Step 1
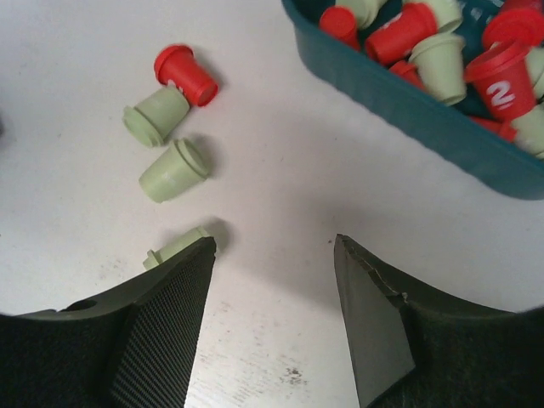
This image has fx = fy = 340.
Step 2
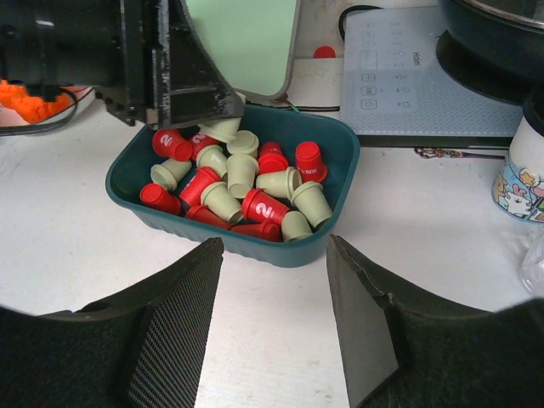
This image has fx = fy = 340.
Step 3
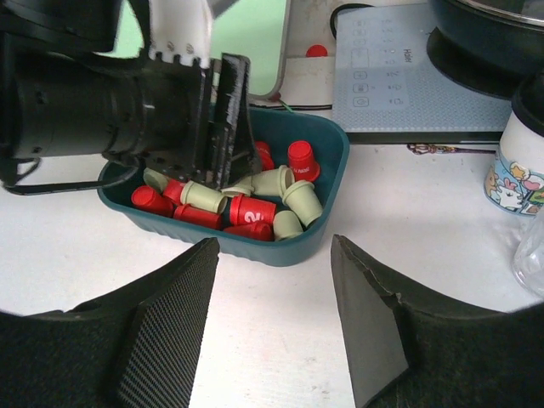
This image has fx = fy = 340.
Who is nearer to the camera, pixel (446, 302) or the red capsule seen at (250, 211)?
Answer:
pixel (446, 302)
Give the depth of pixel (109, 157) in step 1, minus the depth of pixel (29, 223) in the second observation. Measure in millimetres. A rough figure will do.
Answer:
-137 millimetres
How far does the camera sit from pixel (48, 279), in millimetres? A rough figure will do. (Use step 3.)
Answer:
357 millimetres
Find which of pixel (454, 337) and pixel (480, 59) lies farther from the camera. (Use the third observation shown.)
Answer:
pixel (480, 59)
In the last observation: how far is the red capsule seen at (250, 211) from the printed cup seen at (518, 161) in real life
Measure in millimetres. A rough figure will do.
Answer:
241 millimetres
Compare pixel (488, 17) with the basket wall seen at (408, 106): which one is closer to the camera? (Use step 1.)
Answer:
the basket wall seen at (408, 106)
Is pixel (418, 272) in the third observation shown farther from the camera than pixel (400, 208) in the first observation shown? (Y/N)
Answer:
Y
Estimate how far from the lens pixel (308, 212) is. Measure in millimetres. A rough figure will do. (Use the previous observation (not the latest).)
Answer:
328 millimetres
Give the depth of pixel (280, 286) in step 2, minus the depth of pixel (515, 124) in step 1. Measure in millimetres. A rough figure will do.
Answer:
100 millimetres
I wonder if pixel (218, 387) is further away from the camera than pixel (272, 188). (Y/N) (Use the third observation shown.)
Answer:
N
